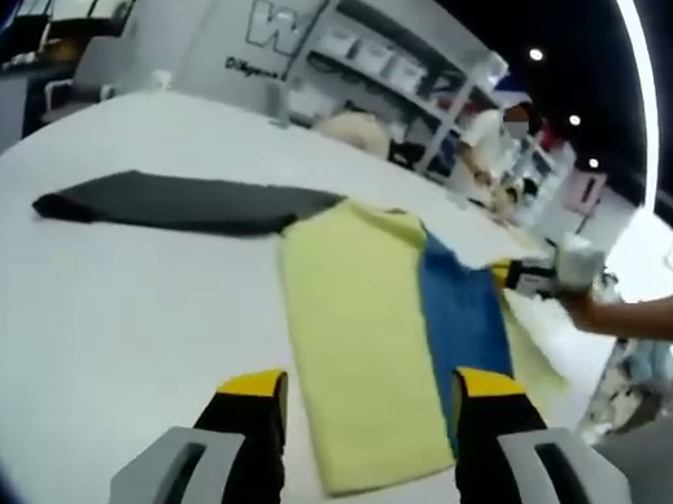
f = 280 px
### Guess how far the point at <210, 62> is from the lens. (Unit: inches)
Looks like 76.2 inches.

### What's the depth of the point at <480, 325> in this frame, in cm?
30.9 centimeters.

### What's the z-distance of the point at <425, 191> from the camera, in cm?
The point at <425, 191> sits about 104.4 centimeters away.

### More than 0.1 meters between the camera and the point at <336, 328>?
yes

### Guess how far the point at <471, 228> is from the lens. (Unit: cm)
Maybe 84.7 centimeters.

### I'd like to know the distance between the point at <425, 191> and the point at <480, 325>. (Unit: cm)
The distance is about 82.8 centimeters.

